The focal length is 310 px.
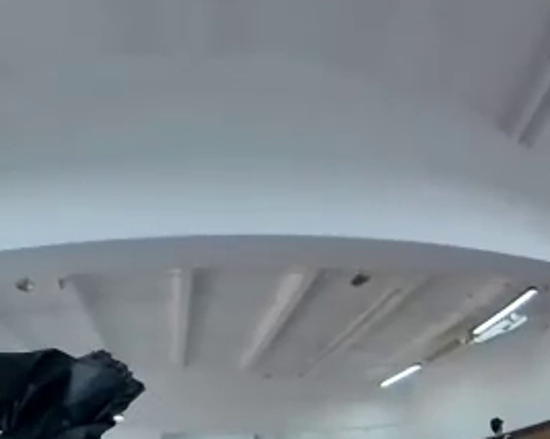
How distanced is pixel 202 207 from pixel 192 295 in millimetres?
3426

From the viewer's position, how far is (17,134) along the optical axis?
5.120 ft

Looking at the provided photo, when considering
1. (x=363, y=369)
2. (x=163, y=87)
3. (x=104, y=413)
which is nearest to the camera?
(x=104, y=413)

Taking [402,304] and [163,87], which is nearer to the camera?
[163,87]

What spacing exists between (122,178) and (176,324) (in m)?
4.096

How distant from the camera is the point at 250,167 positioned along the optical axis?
1.608 metres

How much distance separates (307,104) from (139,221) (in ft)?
4.838

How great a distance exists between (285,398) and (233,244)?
21.937 ft

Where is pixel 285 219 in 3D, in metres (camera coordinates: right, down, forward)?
(0.042, 0.000, 1.392)

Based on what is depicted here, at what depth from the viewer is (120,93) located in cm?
199.3

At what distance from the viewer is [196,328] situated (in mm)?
5246

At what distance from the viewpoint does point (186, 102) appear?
200.0 centimetres

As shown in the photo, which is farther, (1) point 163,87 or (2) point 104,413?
(1) point 163,87

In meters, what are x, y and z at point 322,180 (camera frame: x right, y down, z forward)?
(0.226, -0.186, 1.662)

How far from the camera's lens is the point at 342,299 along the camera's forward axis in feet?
16.439

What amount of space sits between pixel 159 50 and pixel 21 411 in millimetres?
2477

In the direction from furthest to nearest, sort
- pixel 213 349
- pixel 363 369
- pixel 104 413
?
pixel 363 369, pixel 213 349, pixel 104 413

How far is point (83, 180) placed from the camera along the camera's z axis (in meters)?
1.340

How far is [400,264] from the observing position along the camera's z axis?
1630 mm

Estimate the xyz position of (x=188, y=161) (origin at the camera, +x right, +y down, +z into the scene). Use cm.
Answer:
(-39.9, -29.3, 155.9)

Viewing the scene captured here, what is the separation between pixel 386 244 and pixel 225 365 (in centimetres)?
603.9

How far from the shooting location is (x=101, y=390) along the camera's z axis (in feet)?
0.800

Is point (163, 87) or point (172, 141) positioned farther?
point (163, 87)
